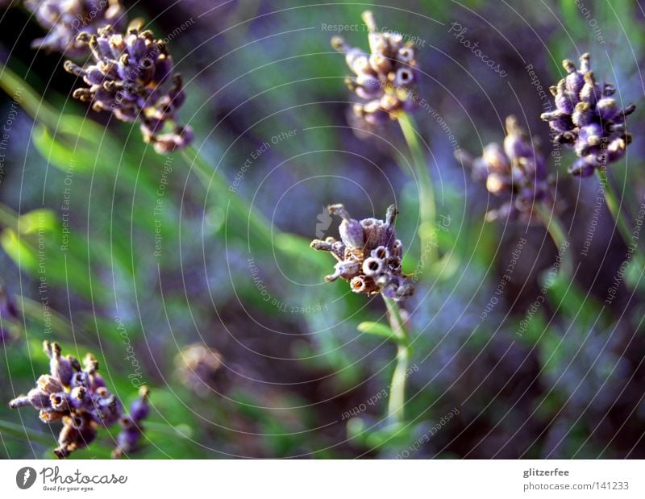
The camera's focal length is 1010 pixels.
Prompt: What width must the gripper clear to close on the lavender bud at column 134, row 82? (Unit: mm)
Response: approx. 19 mm

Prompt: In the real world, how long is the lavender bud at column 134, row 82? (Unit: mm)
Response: approx. 30 mm

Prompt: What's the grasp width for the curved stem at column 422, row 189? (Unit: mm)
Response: approx. 3 mm

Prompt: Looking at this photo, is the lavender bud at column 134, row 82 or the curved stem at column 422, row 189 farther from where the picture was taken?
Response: the curved stem

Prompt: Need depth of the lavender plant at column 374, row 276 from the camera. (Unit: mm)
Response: approx. 188 mm

